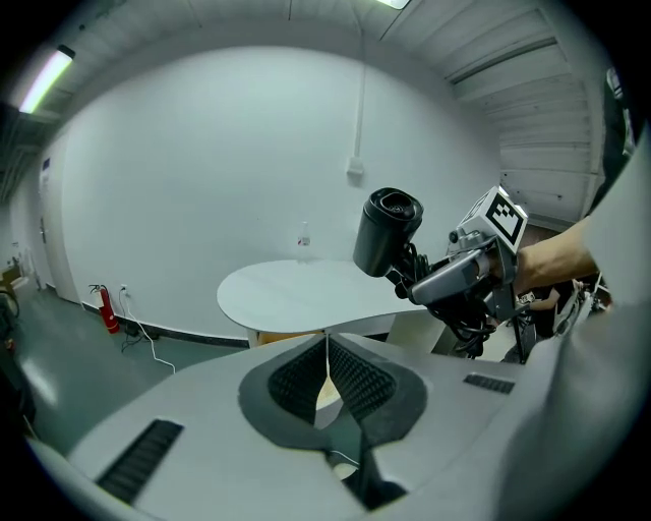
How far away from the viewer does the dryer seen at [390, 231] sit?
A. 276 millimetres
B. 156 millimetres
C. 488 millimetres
B
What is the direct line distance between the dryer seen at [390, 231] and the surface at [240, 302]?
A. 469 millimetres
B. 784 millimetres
A
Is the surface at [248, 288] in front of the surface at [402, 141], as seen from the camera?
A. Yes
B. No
A
